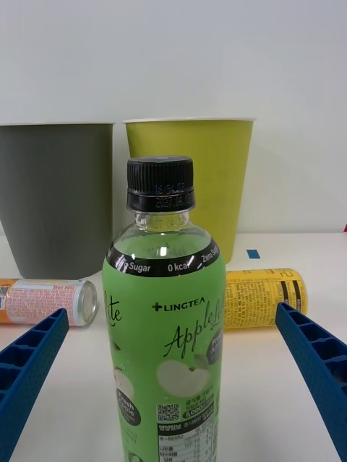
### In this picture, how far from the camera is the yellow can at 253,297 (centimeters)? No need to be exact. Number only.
30

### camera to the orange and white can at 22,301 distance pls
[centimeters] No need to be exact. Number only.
31

